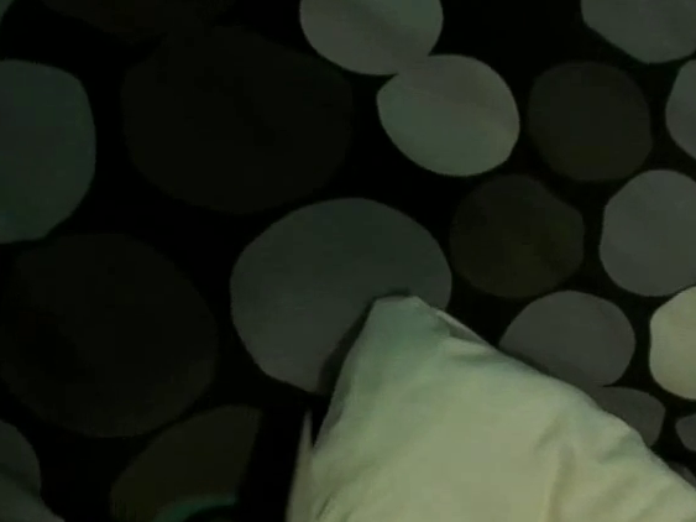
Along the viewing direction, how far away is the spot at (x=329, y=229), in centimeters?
34.6 cm
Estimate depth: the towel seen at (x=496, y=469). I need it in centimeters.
31.8 cm
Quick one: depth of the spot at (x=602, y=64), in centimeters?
36.2 cm
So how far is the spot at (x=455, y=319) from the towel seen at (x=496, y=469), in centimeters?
6.7 cm
